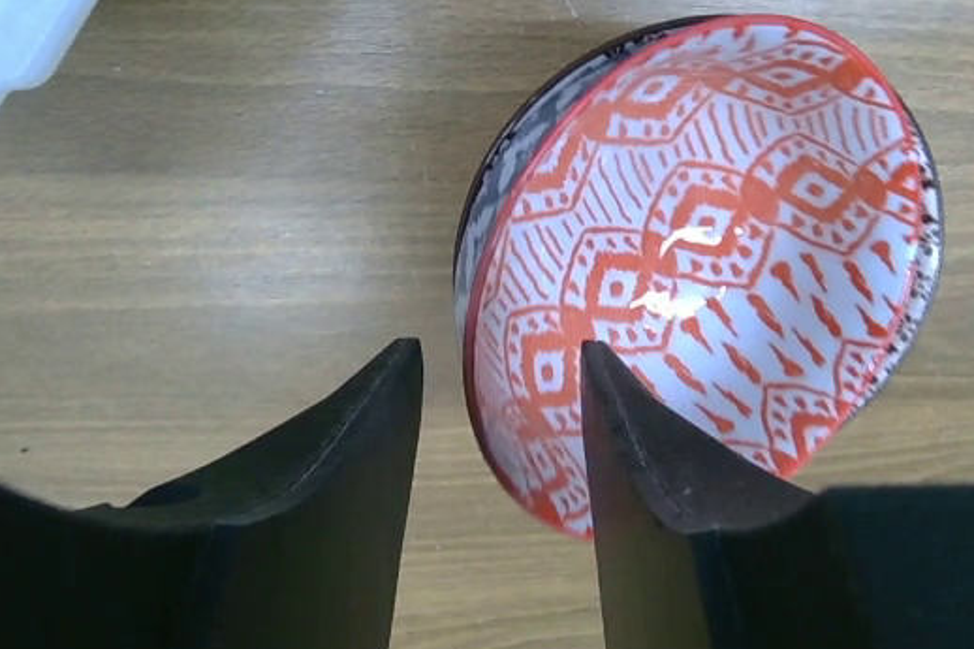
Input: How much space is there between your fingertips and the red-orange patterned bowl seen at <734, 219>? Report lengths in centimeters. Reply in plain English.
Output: Approximately 7.8cm.
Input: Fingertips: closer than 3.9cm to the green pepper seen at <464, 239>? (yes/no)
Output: I can't find the green pepper in this picture.
